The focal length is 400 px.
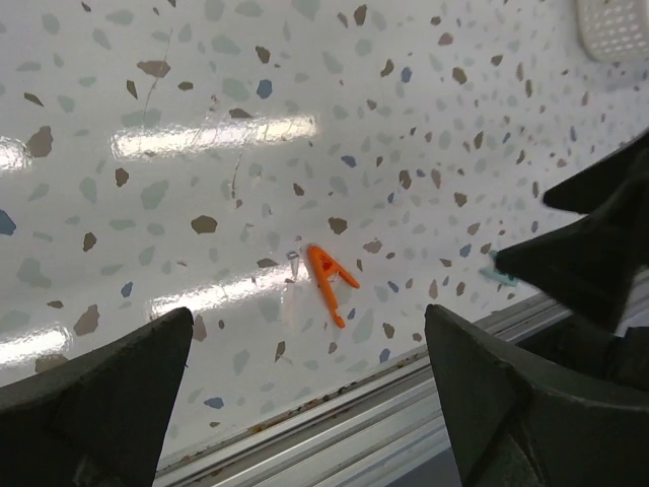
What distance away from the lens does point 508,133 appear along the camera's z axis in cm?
45.1

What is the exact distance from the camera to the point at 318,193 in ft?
1.124

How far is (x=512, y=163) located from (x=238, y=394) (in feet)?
1.263

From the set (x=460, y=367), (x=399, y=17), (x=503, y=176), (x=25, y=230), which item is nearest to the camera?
(x=460, y=367)

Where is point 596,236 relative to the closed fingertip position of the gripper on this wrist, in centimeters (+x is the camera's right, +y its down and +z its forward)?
(14.8, -3.0, 5.7)

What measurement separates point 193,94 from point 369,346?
0.266 metres

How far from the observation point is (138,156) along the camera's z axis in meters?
0.274

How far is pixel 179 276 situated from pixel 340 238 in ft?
0.456

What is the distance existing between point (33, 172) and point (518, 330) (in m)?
0.512

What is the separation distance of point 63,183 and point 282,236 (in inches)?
6.18

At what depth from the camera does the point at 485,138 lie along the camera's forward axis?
1.424 feet

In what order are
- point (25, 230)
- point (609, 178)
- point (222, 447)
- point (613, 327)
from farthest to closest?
point (222, 447) → point (609, 178) → point (25, 230) → point (613, 327)

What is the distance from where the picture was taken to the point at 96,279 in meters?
0.268

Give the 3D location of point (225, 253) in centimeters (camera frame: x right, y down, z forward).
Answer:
(-8.2, 0.5, 30.8)

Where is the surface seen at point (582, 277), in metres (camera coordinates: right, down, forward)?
(0.145, 0.018, 0.226)

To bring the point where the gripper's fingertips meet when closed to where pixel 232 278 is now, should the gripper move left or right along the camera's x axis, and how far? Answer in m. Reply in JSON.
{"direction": "left", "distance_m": 0.070}

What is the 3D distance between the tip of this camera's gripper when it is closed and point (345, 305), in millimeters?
219

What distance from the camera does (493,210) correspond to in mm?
449

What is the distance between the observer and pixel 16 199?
0.799 feet

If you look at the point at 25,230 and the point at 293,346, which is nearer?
the point at 25,230

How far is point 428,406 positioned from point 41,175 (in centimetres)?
40.2

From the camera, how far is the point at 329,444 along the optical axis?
36.7 centimetres

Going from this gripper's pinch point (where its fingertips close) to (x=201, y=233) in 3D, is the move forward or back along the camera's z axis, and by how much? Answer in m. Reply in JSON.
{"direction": "forward", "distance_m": 0.150}

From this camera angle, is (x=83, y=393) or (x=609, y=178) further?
(x=609, y=178)

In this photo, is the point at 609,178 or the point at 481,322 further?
the point at 481,322

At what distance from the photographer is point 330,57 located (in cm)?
33.7

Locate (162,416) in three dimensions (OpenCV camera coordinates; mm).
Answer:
(-51, 52, 119)
